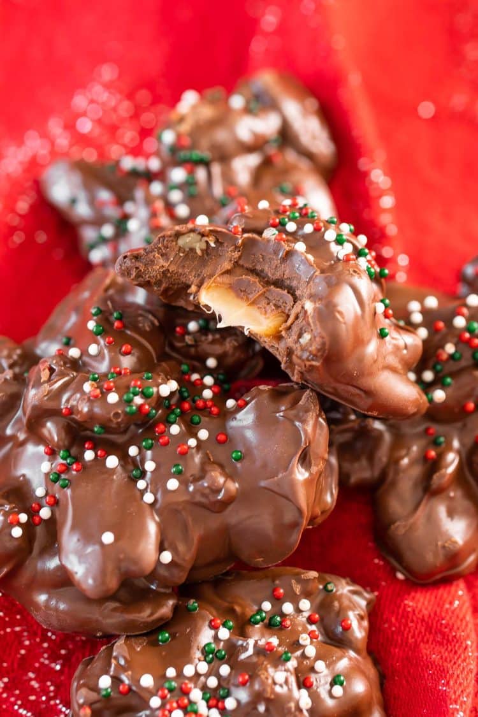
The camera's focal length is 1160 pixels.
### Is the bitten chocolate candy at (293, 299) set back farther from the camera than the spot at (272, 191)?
No

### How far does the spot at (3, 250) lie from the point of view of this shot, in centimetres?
I'd say 23.4 cm.

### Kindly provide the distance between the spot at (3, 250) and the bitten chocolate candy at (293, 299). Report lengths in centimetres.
Looks like 8.2 cm.

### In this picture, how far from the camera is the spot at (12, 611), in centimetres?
I'd say 19.9 cm.

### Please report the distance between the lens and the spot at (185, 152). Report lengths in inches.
Looks like 8.8 in.

